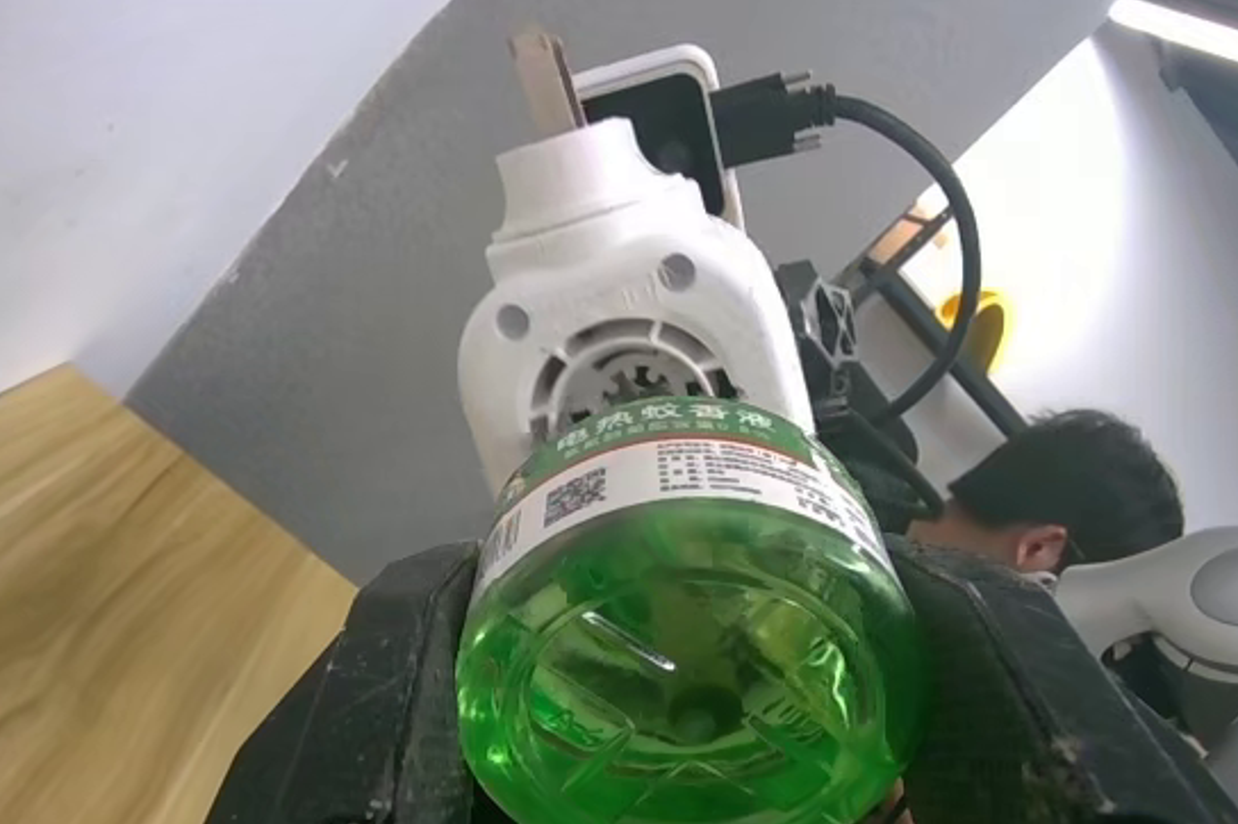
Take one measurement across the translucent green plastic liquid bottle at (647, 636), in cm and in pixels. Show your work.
Physical span ≈ 4.0 cm
Edges: (463, 636), (915, 636)
Span in pixels = 915 - 463 = 452 px
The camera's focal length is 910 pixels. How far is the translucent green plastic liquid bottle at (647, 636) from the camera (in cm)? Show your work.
Depth = focal length * physical span / span in pixels = 910 * 4.0 / 452 = 8.1 cm
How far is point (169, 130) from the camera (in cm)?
40.4
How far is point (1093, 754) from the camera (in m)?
0.061
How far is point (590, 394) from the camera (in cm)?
15.0
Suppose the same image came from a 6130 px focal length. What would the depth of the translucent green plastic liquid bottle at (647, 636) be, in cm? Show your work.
Depth = focal length * physical span / span in pixels = 6130 * 4.0 / 452 = 54.2 cm
